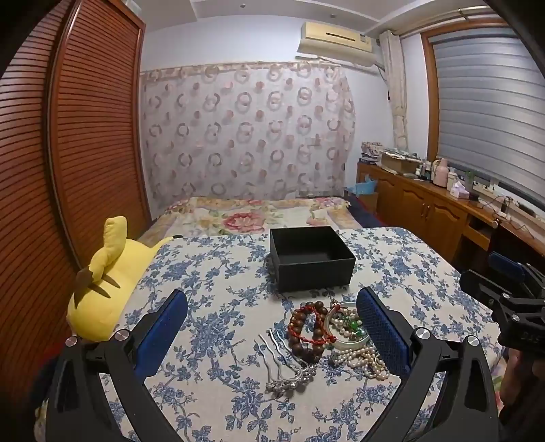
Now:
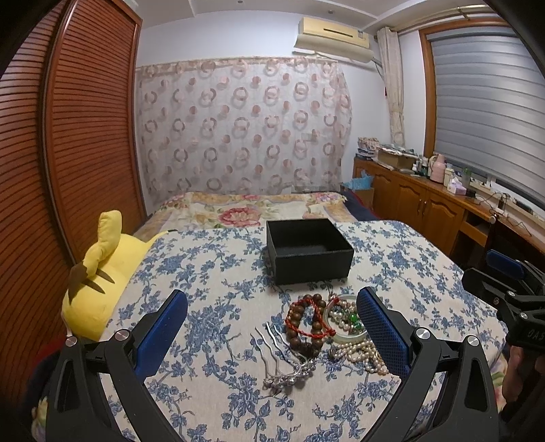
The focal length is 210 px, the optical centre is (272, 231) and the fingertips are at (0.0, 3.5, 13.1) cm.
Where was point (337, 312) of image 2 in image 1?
[338, 320]
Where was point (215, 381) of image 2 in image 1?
[219, 385]
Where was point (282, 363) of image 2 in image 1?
[284, 368]
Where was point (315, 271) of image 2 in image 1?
[317, 278]
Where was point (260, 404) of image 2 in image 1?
[263, 407]
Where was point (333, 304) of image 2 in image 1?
[335, 311]
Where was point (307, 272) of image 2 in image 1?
[309, 279]
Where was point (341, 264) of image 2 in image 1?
[343, 271]
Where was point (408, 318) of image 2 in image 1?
[409, 321]
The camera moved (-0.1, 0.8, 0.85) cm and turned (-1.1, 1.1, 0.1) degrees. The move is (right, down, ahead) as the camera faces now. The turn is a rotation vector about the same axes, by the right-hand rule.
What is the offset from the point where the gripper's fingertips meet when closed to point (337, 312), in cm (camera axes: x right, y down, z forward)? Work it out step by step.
In image 1: (338, 320)
Lens distortion: too large to triangulate
Depth ~ 26.3 cm
Right of the camera ~ 8.9 cm
Down from the camera ~ 11.2 cm
From the fingertips = (right, down, depth) - fingertips = (8.9, 11.2, 26.3) - (0.0, 3.5, 13.1) = (8.9, 7.7, 13.2) cm
Would closing now pinch that exact spot? no
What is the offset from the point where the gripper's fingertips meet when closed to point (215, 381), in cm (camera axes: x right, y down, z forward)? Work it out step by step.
In image 1: (219, 385)
Lens distortion: too large to triangulate
Depth ~ 17.9 cm
Right of the camera ~ -6.2 cm
Down from the camera ~ 16.4 cm
From the fingertips = (right, down, depth) - fingertips = (-6.2, 16.4, 17.9) - (0.0, 3.5, 13.1) = (-6.2, 12.9, 4.8) cm
Would closing now pinch that exact spot? no
